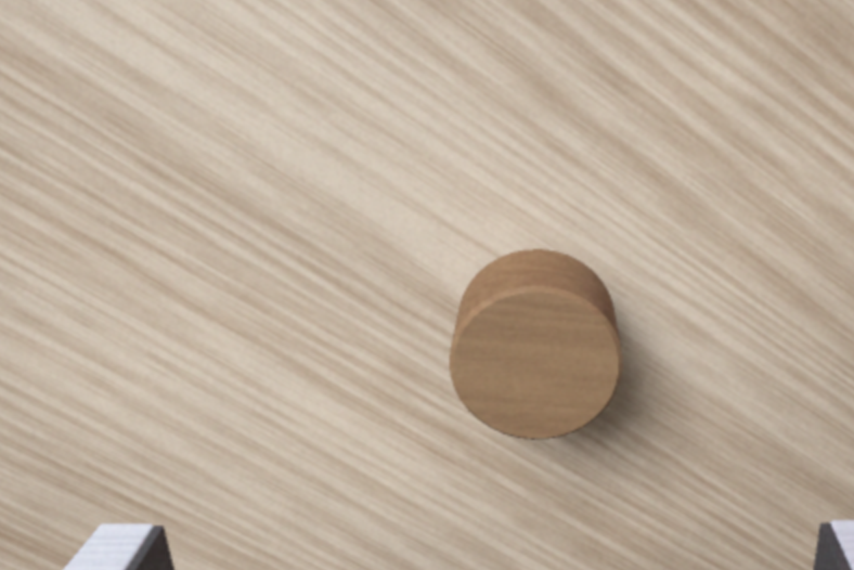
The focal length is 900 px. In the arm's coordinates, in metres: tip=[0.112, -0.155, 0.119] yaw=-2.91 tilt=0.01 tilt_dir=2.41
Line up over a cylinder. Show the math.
Cylinder: at (535, 346)
Spot straight below the gripper: (507, 351)
Gap right in the picture ~ 0.006 m
Gap up in the picture ~ 0.002 m
Picture right, in the arm's axes = (cos(yaw), sin(yaw)) = (cos(-2.91), sin(-2.91)) = (-0.973, -0.230)
Picture up, in the arm's axes = (-sin(yaw), cos(yaw)) = (0.230, -0.973)
Move = gap right * picture right + gap up * picture up = 0.006 * (-0.973, -0.230) + 0.002 * (0.230, -0.973) = (-0.005, -0.003) m
New position = tip + move = (0.112, -0.155) + (-0.005, -0.003) = (0.107, -0.158) m
Length of the move = sqrt((-0.005)**2 + (-0.003)**2) = 0.006 m
Lined up already (within 0.02 m)? 0.006 < 0.02, so yes
